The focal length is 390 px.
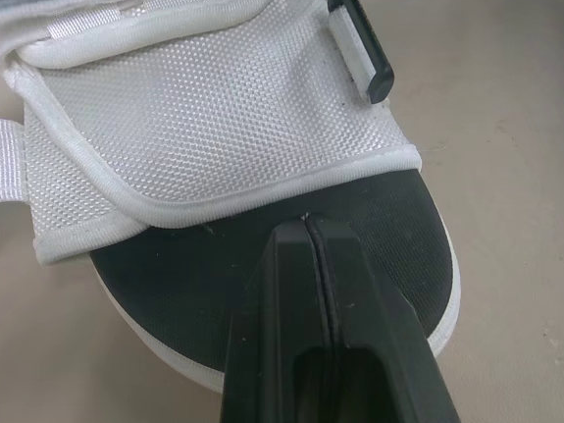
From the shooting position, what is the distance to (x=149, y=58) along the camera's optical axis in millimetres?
110

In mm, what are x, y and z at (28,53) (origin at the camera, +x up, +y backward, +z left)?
(44, -105, 71)

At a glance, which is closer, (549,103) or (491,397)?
(491,397)

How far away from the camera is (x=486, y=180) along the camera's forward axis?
5.03 inches

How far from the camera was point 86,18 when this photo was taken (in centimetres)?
10.4

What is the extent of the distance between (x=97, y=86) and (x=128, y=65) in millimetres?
11

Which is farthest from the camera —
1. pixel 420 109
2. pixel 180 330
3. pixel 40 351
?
pixel 420 109

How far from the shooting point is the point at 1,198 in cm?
10.0

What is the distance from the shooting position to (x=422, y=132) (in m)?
0.14

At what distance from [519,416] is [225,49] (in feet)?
0.39

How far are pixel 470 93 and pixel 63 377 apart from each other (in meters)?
0.18

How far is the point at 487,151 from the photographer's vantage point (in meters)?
0.14

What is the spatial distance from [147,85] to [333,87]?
5.2 centimetres

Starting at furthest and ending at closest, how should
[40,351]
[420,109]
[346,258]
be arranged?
[420,109], [40,351], [346,258]

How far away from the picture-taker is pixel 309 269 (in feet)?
0.22

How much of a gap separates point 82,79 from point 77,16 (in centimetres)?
1.7

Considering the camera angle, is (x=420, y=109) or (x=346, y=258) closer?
(x=346, y=258)

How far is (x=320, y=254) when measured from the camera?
2.85 inches

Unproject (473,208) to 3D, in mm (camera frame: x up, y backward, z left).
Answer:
(1, -122, -61)

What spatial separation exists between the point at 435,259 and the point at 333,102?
0.167 ft

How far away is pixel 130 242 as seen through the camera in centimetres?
10.4

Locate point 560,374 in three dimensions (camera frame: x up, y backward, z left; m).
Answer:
(-0.039, -0.092, -0.067)
